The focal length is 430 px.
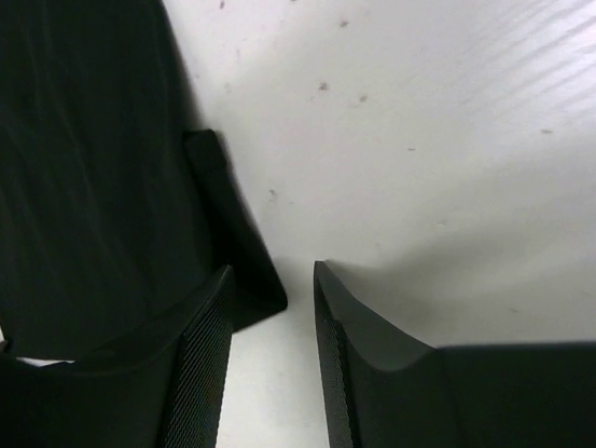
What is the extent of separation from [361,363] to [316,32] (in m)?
0.104

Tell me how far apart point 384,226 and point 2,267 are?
40.3cm

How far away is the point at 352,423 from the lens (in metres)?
0.070

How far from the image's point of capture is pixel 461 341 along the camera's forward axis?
0.125 meters

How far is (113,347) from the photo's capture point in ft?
0.266

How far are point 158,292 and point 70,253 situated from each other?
0.340 feet

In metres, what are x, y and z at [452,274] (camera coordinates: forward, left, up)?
(0.122, -0.044, -0.014)

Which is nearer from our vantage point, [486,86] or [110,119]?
[486,86]

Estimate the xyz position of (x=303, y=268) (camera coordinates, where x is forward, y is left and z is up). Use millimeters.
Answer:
(157, -2, -16)

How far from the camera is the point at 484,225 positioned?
11.3 centimetres

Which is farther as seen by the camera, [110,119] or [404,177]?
[110,119]

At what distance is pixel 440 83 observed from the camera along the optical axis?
0.366 feet

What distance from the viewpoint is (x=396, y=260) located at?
0.434 ft

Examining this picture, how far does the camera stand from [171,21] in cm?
17.2

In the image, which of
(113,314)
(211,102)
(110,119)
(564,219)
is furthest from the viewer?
(113,314)

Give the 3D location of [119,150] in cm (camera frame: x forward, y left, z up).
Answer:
(20.6, 8.8, 3.6)

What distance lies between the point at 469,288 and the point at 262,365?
10.2 centimetres

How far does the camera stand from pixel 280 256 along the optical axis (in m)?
0.163

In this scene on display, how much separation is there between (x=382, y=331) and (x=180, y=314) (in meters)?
0.046

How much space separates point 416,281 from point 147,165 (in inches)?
5.18

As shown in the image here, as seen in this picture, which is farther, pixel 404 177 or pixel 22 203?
pixel 22 203

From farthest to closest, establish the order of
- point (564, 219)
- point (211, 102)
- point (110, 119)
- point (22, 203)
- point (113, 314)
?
point (22, 203)
point (113, 314)
point (110, 119)
point (211, 102)
point (564, 219)

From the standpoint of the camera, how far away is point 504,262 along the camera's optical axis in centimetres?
11.2
